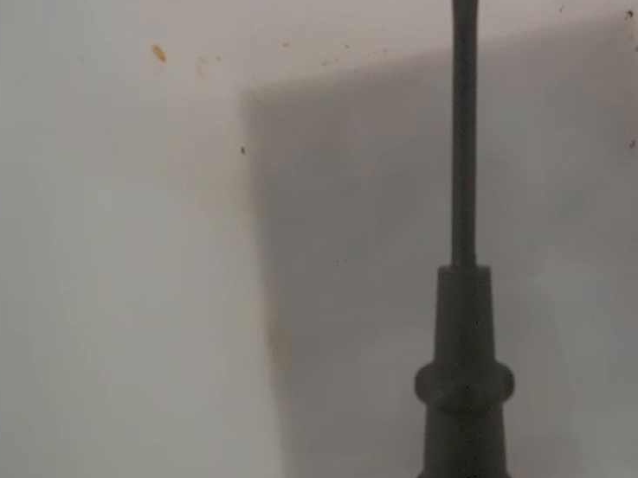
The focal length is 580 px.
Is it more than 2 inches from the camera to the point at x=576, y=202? yes
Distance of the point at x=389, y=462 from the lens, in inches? 5.5 inches
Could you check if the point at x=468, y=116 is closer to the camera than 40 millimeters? no
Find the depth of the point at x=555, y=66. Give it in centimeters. 12.5 centimeters
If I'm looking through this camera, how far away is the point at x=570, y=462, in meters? 0.124 meters
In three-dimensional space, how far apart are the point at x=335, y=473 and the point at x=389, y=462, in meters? 0.013 meters
